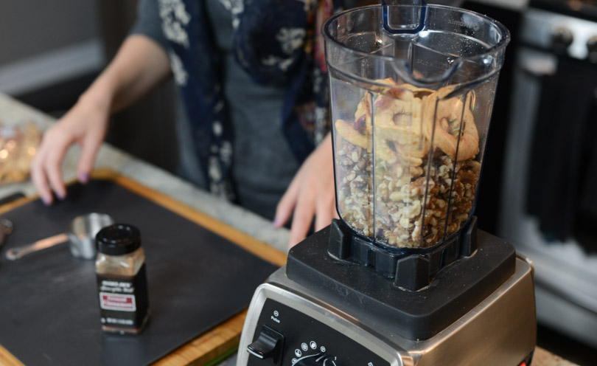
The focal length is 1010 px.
Measure the width of the spice jar from the image. Answer in meters.
=> 0.046 m
What is the real-world size of the spice jar at its longest (meters)?
=> 0.103 m
Distance of the blender base at (399,299) from the lens (meters)?
=> 0.810 m
Next: overall length of the black lid cap. Answer in meters.
=> 0.042 m
